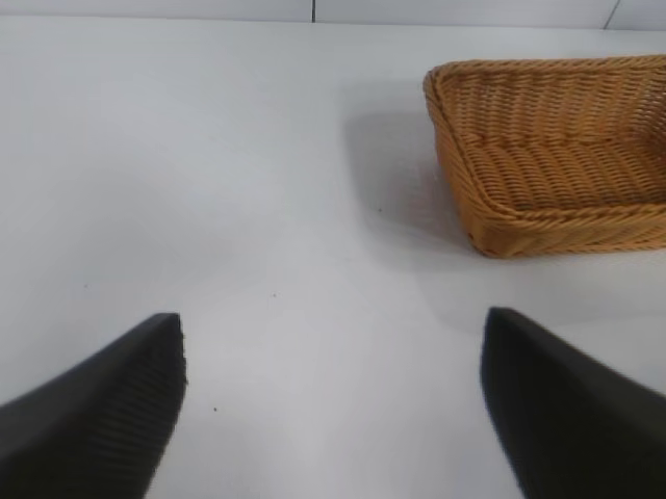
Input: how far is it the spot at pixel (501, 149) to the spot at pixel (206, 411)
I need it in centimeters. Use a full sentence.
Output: The real-world distance between the spot at pixel (501, 149) and the spot at pixel (206, 411) is approximately 35.9 cm.
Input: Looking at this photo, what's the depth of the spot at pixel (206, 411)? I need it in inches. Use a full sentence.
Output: The camera is separated from the spot at pixel (206, 411) by 14.2 in.
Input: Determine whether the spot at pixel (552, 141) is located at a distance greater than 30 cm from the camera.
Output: Yes
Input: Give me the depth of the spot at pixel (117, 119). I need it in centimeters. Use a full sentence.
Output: The spot at pixel (117, 119) sits 52.5 cm from the camera.
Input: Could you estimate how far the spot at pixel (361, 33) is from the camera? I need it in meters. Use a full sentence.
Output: The estimated depth of the spot at pixel (361, 33) from the camera is 0.646 m.
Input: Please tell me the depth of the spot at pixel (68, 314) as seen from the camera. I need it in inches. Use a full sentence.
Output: From where the picture was taken, the spot at pixel (68, 314) is about 15.6 in away.
